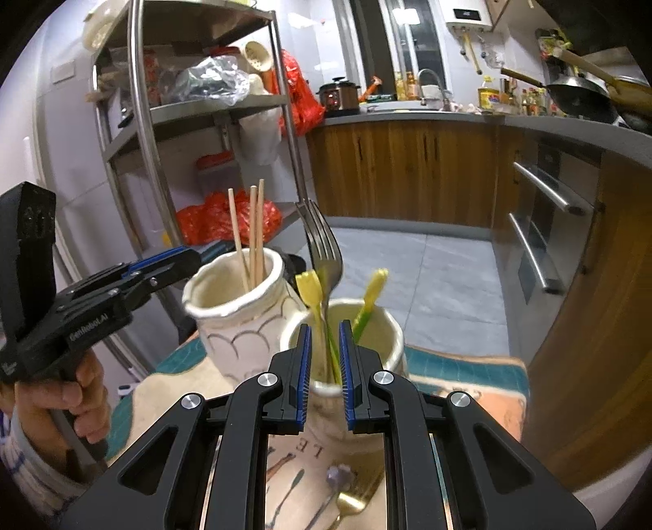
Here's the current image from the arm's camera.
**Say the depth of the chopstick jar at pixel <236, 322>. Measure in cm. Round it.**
I'd estimate 15 centimeters.

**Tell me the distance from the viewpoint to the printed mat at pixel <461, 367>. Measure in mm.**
I'd estimate 237 millimeters.

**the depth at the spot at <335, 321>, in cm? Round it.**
Depth: 19 centimeters.

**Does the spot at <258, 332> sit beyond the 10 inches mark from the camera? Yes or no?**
No

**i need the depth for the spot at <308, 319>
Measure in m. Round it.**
0.18 meters, roughly.

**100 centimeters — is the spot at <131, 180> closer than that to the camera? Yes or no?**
Yes

